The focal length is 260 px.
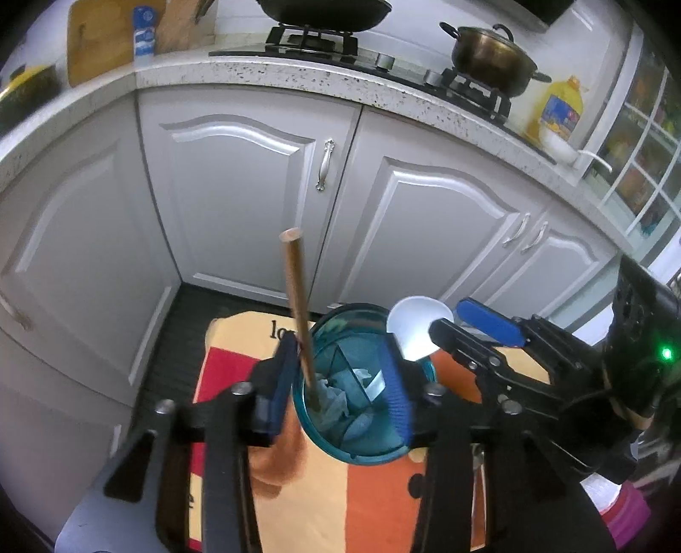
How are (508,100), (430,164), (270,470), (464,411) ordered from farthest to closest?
1. (508,100)
2. (430,164)
3. (270,470)
4. (464,411)

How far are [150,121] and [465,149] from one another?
1.981 ft

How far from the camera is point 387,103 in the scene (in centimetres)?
32.0

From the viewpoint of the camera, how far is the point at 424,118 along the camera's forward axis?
1.083ft

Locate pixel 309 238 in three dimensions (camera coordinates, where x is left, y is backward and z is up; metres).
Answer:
(0.063, -0.591, 0.092)

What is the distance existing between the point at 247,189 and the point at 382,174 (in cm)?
27.0

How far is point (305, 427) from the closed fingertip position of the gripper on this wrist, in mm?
76

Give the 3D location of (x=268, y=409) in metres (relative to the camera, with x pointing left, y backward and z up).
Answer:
(0.022, -0.075, -0.042)

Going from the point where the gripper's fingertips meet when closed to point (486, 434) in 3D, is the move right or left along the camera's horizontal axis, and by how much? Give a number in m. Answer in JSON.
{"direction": "right", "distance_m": 0.050}

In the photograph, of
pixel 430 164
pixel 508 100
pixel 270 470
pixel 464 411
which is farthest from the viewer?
pixel 508 100

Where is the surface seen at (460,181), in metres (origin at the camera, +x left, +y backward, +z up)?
(-0.234, -0.432, 0.182)

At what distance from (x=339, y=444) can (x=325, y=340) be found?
0.276 feet

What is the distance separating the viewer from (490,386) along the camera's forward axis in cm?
10.9

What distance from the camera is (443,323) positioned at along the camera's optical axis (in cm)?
15.6

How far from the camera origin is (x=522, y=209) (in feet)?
1.470

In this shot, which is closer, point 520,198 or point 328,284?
point 520,198

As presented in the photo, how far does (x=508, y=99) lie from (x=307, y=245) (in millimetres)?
704

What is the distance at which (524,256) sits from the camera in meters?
0.555

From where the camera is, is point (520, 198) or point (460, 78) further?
point (460, 78)

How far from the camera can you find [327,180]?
18.32 inches

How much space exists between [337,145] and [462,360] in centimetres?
39.2

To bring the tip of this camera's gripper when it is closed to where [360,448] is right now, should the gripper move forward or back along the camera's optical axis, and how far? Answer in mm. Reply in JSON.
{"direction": "forward", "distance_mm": 39}

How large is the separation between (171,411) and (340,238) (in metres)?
0.542

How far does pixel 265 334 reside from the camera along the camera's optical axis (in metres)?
0.317

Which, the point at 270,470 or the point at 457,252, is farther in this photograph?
the point at 457,252

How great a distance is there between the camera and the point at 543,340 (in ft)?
0.458

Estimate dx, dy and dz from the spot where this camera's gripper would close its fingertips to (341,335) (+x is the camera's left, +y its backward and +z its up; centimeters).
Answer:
(-0.4, -8.1, -1.2)
